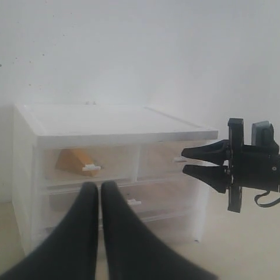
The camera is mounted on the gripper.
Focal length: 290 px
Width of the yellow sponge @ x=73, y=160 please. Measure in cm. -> 3.9 centimetres
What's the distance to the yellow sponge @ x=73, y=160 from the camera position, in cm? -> 44.1 centimetres
